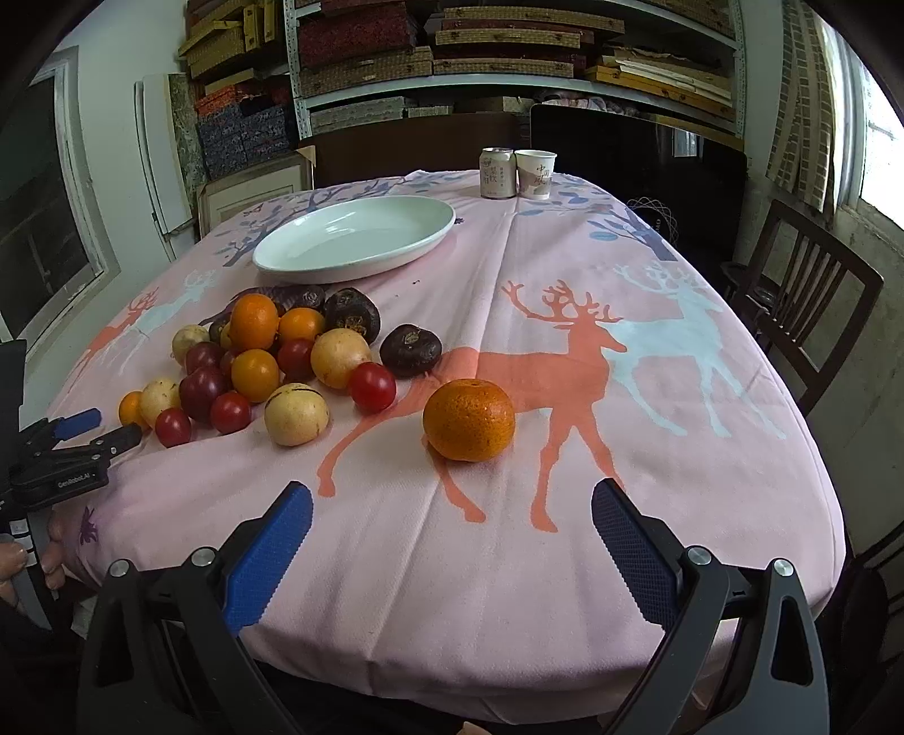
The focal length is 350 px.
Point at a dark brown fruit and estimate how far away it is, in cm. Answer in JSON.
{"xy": [409, 350], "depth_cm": 22.7}
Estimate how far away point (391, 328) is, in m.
0.277
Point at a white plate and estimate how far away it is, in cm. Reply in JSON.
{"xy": [359, 238], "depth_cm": 42.2}
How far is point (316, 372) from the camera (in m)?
0.220
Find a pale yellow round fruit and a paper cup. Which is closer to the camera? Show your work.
Pale yellow round fruit: pixel (337, 350), depth ≈ 21.7 cm
Paper cup: pixel (535, 164), depth ≈ 48.1 cm
Compare the depths: 21.7 < 48.1
Closer to the camera: pale yellow round fruit
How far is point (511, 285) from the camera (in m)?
0.306
